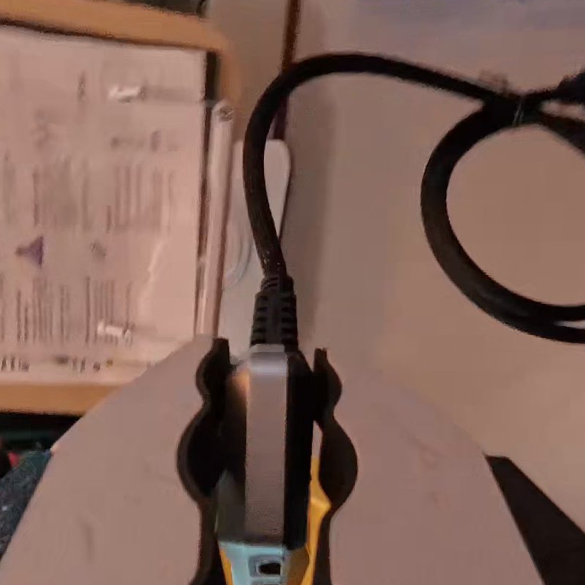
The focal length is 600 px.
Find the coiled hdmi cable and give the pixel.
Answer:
(558,197)

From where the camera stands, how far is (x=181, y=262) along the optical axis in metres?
0.532

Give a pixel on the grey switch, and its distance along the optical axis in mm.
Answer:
(262, 458), 109 mm

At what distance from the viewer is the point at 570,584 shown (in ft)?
0.225

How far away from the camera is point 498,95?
24.5 cm

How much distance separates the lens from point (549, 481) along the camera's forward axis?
0.384 meters

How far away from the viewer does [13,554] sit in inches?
2.73
